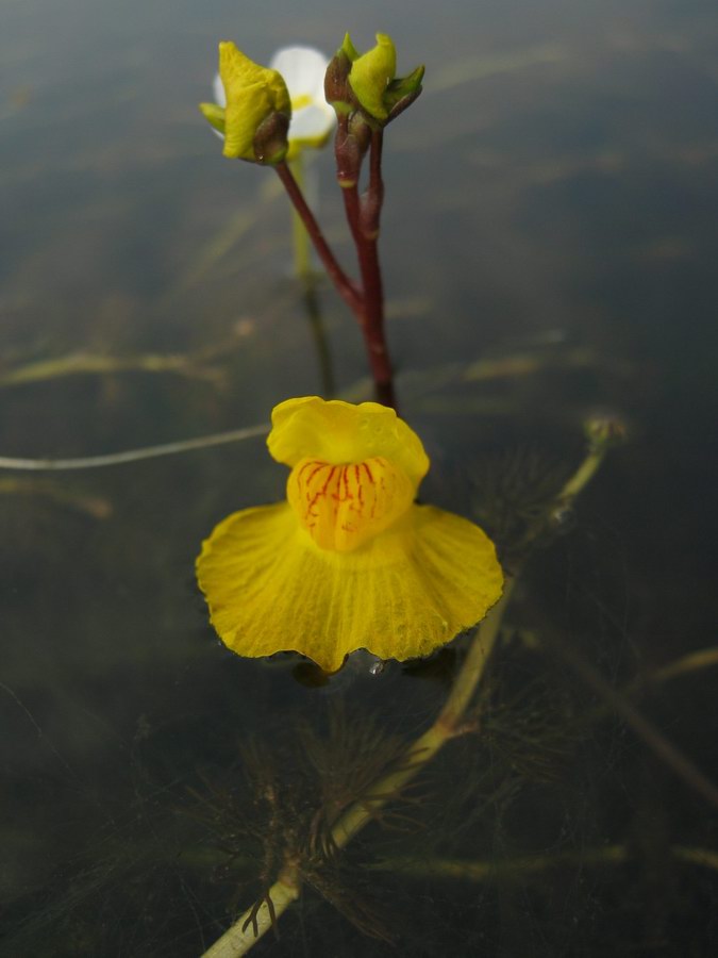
Question: Estimate the distance from the camera to the green flower bud at column 250, row 109.
(A) 3 in
(B) 7 in
Answer: (A) 3 in

Question: I want to know how far the upper petal is from the camera. (in inches) No need to be exact.
Answer: 3 in.

Question: How far away from the viewer does the reddish stem at column 371, row 268 sit?
(A) 2 in
(B) 3 in
Answer: (B) 3 in

